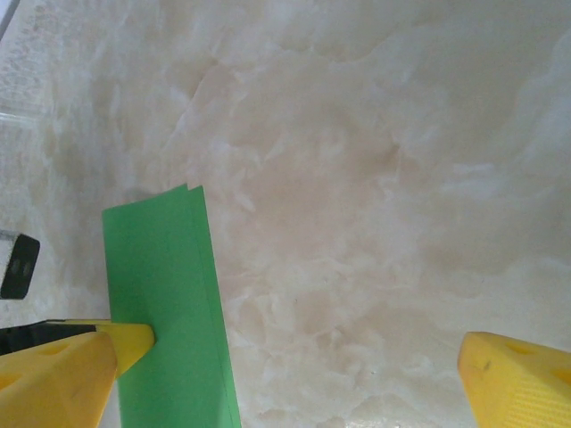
<question>Give the depth of the spot at pixel (303, 368) relative to the camera. Give it in mm.</question>
<answer>179 millimeters</answer>
<question>Give the depth of the spot at pixel (492, 47) relative to the camera. Give it in mm.</question>
<answer>123 millimeters</answer>
<question>Give the depth of the spot at pixel (437, 15) relative to the camera. Give it in mm.</question>
<answer>134 millimeters</answer>
<question>Give the depth of the spot at pixel (151, 111) relative to the camera. Give it in mm.</question>
<answer>260 millimeters</answer>
<question>Give the depth of the spot at pixel (411, 315) relative to the camera. Give it in mm.</question>
<answer>144 millimeters</answer>
<question>Give the depth of the spot at pixel (46, 329) relative to the camera. Give it in mm.</question>
<answer>202 millimeters</answer>
<question>camera to the spot at pixel (28, 190) distance pls
Give it in mm.</question>
<answer>439 millimeters</answer>
<question>What distance is there between the spot at pixel (437, 15) and the spot at pixel (28, 190) (mm)?</question>
<answer>492 millimeters</answer>
